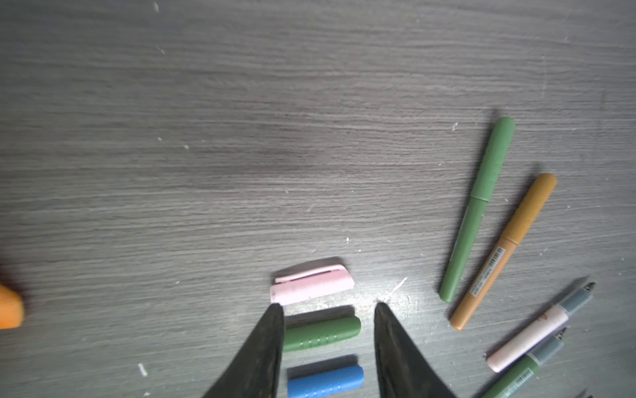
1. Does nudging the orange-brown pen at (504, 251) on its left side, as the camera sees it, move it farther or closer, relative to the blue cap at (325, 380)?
Farther
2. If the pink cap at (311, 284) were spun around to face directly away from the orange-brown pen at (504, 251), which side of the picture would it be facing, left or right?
Left
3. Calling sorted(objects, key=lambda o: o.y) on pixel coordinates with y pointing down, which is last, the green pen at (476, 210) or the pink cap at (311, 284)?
The pink cap
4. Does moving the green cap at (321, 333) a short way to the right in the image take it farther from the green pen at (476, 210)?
No
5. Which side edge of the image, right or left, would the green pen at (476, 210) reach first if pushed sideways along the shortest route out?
Right
